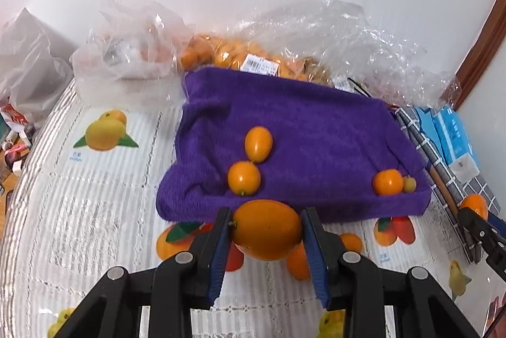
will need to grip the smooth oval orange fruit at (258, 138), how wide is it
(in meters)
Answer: approximately 0.03 m
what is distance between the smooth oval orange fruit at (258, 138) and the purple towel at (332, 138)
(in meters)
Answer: approximately 0.13 m
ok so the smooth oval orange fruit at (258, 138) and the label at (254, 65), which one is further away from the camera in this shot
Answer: the label
